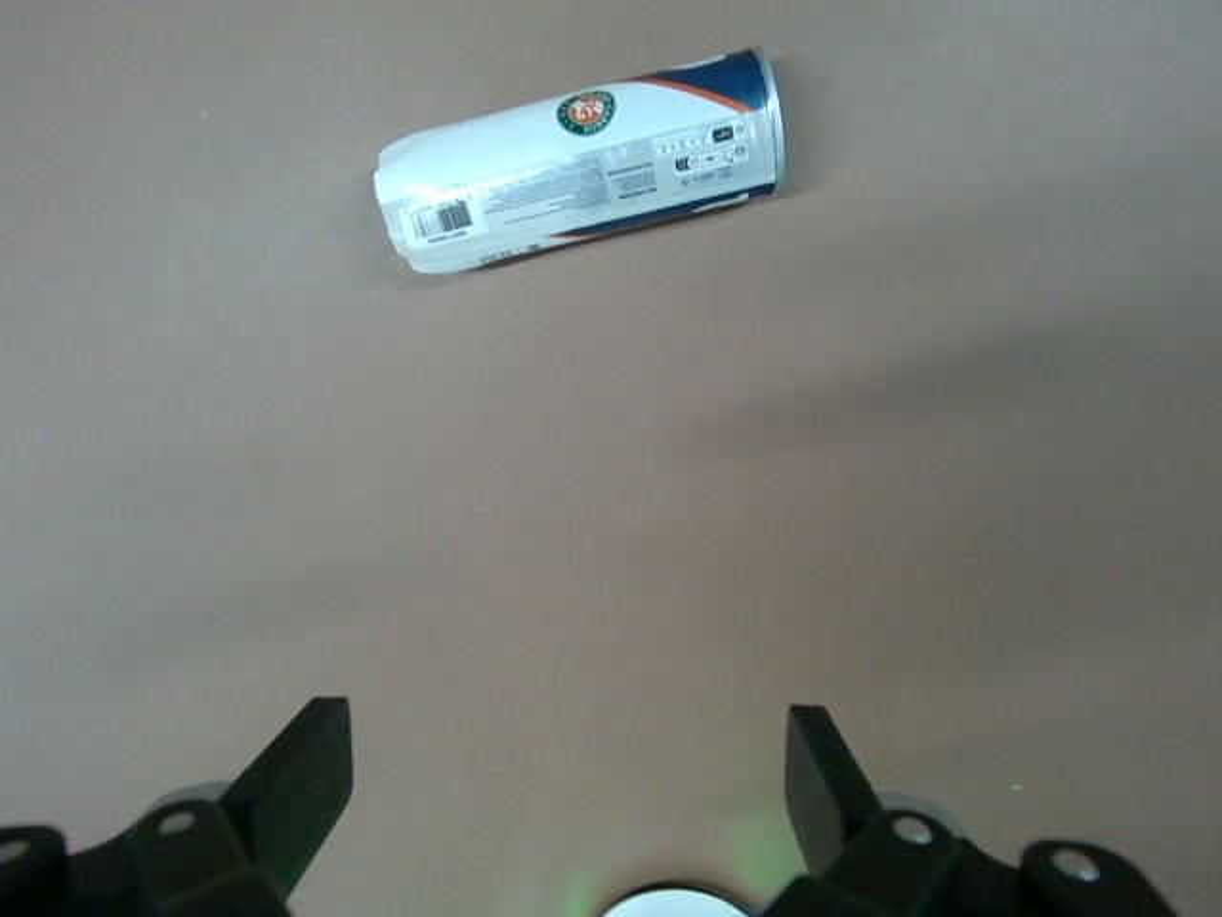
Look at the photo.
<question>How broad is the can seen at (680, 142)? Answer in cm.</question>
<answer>7.0 cm</answer>
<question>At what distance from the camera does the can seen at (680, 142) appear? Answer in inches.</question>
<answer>14.4 in</answer>
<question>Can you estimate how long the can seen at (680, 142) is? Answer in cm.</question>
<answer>20.7 cm</answer>
